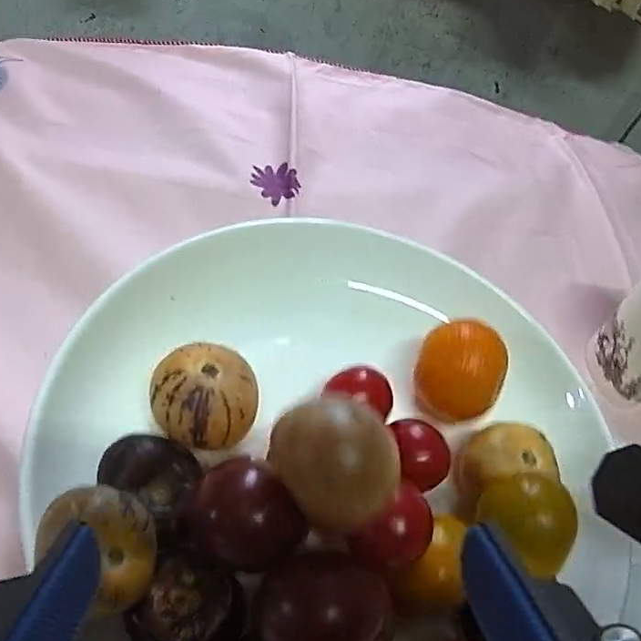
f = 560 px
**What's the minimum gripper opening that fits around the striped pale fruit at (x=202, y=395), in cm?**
4.1 centimetres

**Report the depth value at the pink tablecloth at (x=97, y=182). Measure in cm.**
28.4 centimetres

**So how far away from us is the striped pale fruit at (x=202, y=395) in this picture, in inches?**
7.8 inches

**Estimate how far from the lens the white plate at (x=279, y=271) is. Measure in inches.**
10.4 inches

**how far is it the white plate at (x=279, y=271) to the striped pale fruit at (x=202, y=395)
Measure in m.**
0.091 metres

